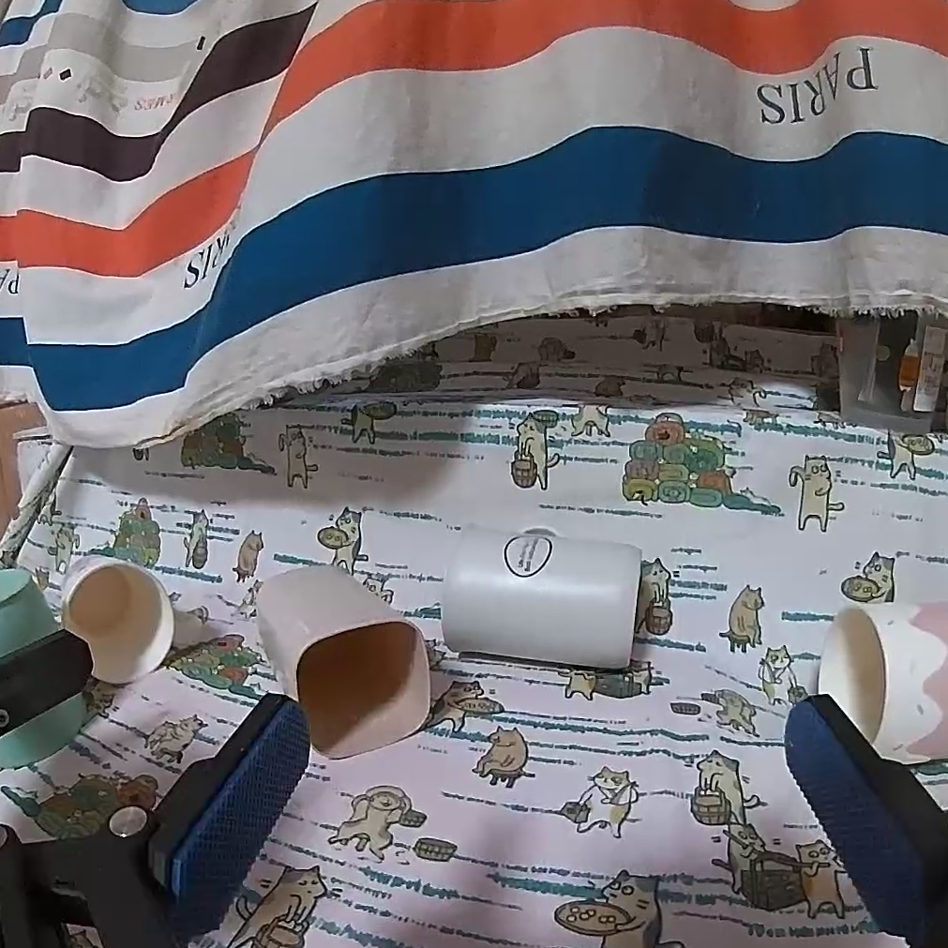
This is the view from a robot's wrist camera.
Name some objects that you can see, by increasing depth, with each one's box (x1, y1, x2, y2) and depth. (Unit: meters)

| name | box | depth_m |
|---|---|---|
| beige square cup | [256, 566, 430, 759] | 0.307 |
| white cylindrical container | [442, 527, 641, 670] | 0.319 |
| beige square cup | [61, 555, 174, 685] | 0.325 |

